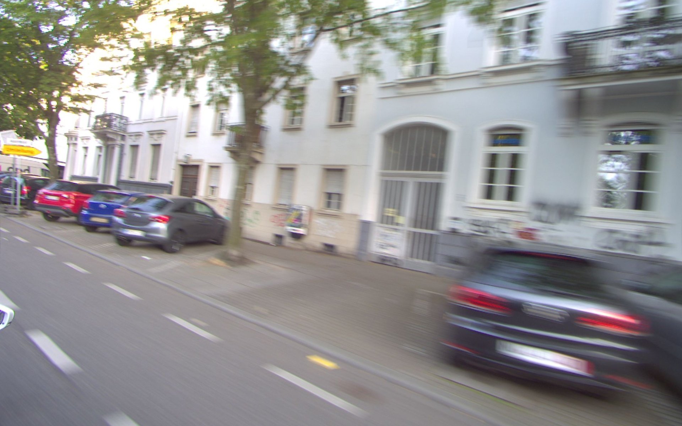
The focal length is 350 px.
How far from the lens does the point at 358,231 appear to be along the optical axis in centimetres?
1186

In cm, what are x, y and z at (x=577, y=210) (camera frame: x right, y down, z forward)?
(553, -27, 827)

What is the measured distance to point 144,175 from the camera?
21311 millimetres

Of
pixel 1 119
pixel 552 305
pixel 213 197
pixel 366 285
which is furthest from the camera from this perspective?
pixel 1 119

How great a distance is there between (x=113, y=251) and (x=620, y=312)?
9792mm

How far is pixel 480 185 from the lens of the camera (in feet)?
32.0

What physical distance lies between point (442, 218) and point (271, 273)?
5.22 metres

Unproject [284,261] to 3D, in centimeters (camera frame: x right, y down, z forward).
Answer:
(-166, 106, 1003)

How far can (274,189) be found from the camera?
47.4 feet

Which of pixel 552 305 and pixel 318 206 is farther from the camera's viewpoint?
pixel 318 206

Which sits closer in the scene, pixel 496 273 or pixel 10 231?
pixel 496 273

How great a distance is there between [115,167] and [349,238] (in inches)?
758

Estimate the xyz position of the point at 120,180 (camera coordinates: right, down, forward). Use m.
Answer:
(-14.58, -2.67, 23.01)

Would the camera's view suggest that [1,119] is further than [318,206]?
Yes

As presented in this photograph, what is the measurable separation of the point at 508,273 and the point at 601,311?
791 mm

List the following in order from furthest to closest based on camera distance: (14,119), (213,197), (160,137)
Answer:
(14,119) > (160,137) > (213,197)

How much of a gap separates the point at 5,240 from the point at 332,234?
8823mm

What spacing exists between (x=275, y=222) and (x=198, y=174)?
6731 mm

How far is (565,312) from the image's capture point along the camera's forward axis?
10.4 feet

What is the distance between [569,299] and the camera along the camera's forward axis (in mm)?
3219

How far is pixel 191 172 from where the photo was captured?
18.9 metres

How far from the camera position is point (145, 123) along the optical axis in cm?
2181

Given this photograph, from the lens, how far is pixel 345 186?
12289 millimetres
